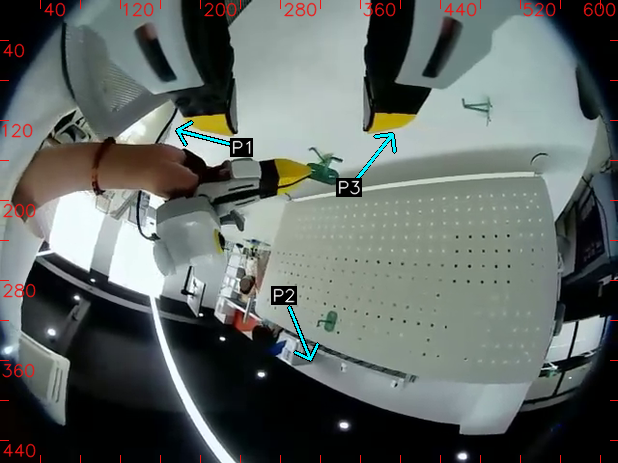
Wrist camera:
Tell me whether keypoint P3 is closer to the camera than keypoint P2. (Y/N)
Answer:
Y
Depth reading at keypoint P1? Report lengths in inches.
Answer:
15.5 in
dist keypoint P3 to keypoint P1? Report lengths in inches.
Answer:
18.9 in
